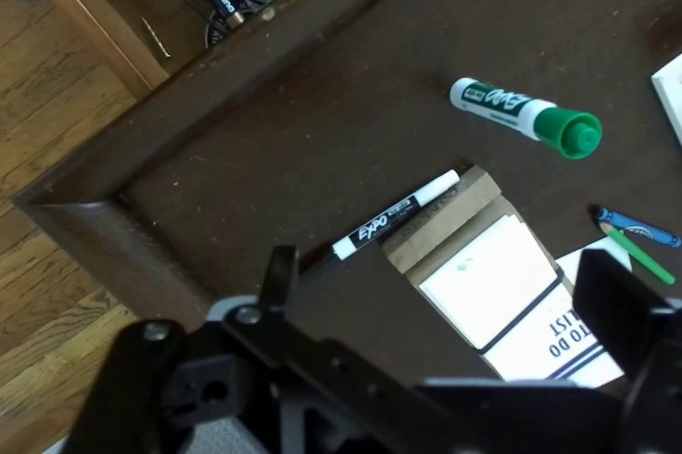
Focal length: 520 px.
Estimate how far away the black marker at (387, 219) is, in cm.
32.3
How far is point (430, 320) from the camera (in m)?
0.363
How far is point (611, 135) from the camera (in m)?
0.336
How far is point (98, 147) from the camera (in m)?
0.256
